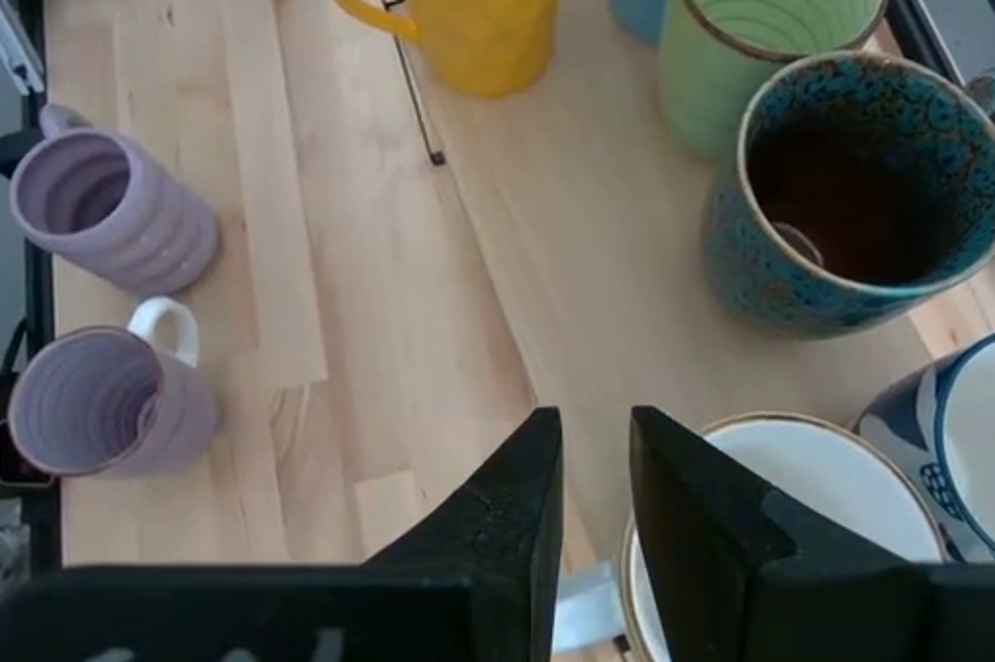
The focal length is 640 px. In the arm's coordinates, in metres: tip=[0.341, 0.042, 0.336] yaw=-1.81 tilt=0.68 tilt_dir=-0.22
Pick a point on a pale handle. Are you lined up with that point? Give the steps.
Pale handle: at (588, 612)
Spot straight below the gripper: (564, 510)
Gap right in the picture ≈ 0.002 m
Gap up in the picture ≈ -0.039 m
Picture right, in the arm's axes = (cos(yaw), sin(yaw)) = (cos(-1.81), sin(-1.81)) = (-0.237, -0.972)
Picture up, in the arm's axes = (-sin(yaw), cos(yaw)) = (0.972, -0.237)
Move = gap right * picture right + gap up * picture up = 0.002 * (-0.237, -0.972) + (-0.039) * (0.972, -0.237) = (-0.038, 0.007) m
Goal = tip + move = (0.341, 0.042) + (-0.038, 0.007) = (0.303, 0.049) m
Length of the move = sqrt((-0.038)^2 + 0.007^2) = 0.039 m
Lined up (within 0.02 m)? 0.039 >= 0.02, so no
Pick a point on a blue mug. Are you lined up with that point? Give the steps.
Blue mug: at (813, 275)
Spot straight below the gripper: (564, 510)
Gap right in the picture ≈ 0.080 m
Gap up in the picture ≈ 0.067 m
Picture right, in the arm's axes = (cos(yaw), sin(yaw)) = (cos(-1.81), sin(-1.81)) = (-0.237, -0.972)
Picture up, in the arm's axes = (-sin(yaw), cos(yaw)) = (0.972, -0.237)
Move = gap right * picture right + gap up * picture up = 0.080 * (-0.237, -0.972) + 0.067 * (0.972, -0.237) = (0.046, -0.094) m
Goal = tip + move = (0.341, 0.042) + (0.046, -0.094) = (0.387, -0.052) m
Length of the move = sqrt(0.046^2 + (-0.094)^2) = 0.105 m
Lined up (within 0.02 m)? 0.105 >= 0.02, so no
